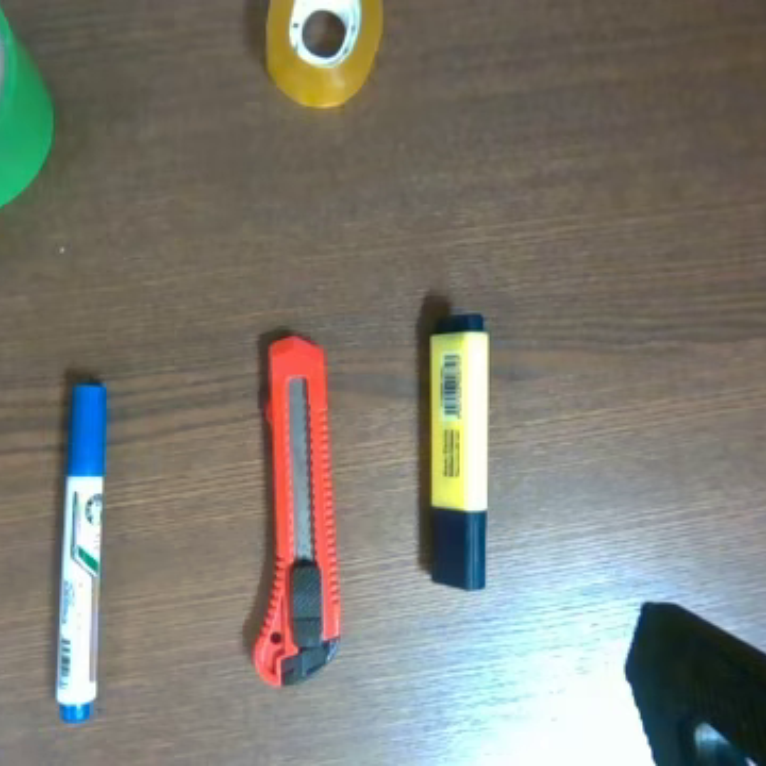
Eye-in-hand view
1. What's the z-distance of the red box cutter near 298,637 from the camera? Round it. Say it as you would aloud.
Twenty-nine centimetres
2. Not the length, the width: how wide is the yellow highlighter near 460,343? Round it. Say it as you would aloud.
Two centimetres
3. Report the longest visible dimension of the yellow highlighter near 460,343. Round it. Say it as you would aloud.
Twelve centimetres
